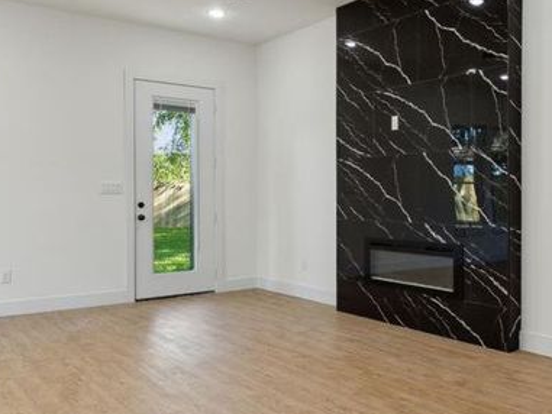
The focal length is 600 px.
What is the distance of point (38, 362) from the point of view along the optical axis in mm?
4565

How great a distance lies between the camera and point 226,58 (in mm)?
7405

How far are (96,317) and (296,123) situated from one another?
2.82 metres

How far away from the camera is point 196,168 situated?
7.29 m

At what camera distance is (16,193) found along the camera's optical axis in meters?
6.36

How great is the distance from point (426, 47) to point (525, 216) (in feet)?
5.46

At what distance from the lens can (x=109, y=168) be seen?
675 centimetres

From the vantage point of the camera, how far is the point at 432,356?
412 cm

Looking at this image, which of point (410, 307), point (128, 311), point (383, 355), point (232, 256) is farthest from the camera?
point (232, 256)

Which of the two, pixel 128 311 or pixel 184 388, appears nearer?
pixel 184 388

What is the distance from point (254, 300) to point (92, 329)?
1.73 metres

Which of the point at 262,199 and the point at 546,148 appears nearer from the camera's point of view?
the point at 546,148

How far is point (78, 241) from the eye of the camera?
6.60m

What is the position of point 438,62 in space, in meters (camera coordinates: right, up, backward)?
(1.31, 1.17, -4.68)

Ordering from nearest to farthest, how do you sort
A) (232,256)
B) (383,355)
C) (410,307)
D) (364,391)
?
(364,391), (383,355), (410,307), (232,256)

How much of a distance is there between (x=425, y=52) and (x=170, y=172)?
3.43 metres

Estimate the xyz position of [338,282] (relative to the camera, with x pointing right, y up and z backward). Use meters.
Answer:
(0.64, -0.76, -6.00)

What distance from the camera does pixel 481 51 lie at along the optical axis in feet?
14.0

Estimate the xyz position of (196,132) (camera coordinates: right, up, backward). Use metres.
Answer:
(-0.86, 0.86, -7.29)

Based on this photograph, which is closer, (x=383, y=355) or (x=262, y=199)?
(x=383, y=355)

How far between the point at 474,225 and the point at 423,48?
5.10ft

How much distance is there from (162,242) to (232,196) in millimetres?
965

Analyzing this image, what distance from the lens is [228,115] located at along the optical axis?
7.41 metres
